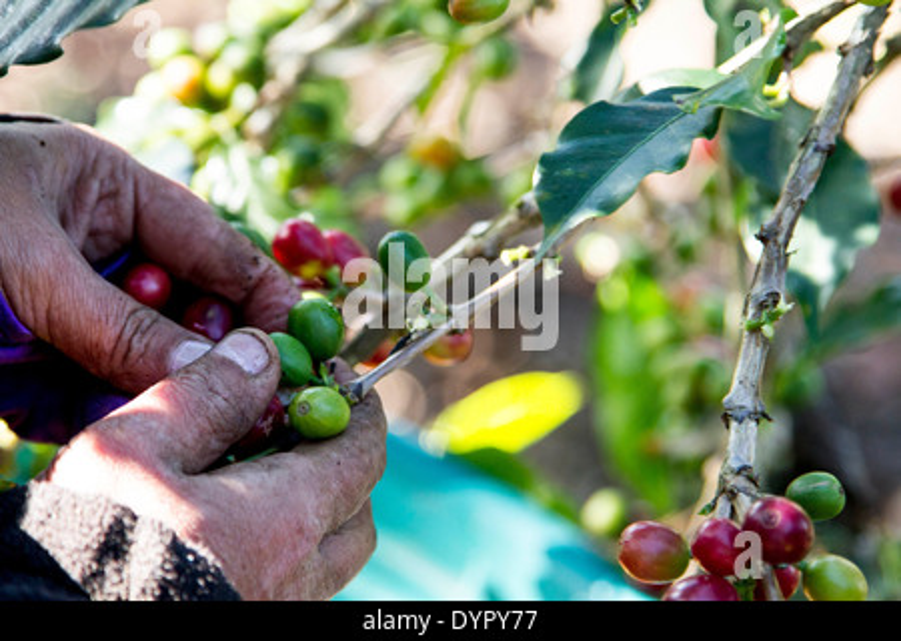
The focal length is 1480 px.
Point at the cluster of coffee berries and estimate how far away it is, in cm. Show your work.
Pixel: (747, 551)
Edge pixels: (621, 565), (855, 565)
Size in pixels = 855 - 621 = 234 px
Real size ≈ 5.3 cm
Distance from the camera = focal length · real size / size in pixels = 1480 · 5.3 / 234 = 33.5 cm
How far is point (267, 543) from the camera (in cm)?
33.8
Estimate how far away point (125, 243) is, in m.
0.438
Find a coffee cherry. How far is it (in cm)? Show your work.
Pixel: (701, 589)
Edge pixels: (667, 589), (735, 589)
Size in pixels = 735 - 667 = 68 px
Real size ≈ 1.5 cm
Distance from the camera = focal length · real size / size in pixels = 1480 · 1.5 / 68 = 32.6 cm
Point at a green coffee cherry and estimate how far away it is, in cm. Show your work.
Pixel: (817, 495)
Edge pixels: (789, 485), (843, 505)
Size in pixels = √((843 - 789)² + (505 - 485)²) = 58 px
Real size ≈ 1.4 cm
Distance from the camera = focal length · real size / size in pixels = 1480 · 1.4 / 58 = 35.7 cm
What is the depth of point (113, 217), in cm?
43.0
